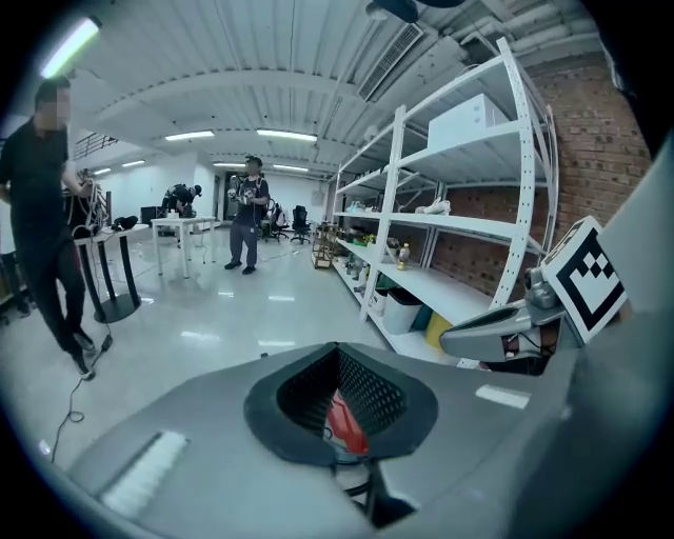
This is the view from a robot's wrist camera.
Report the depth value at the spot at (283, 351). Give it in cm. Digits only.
99.1
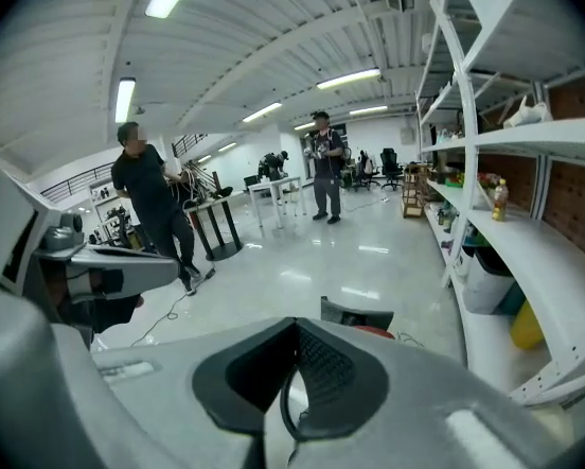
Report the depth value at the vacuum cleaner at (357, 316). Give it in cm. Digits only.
47.7
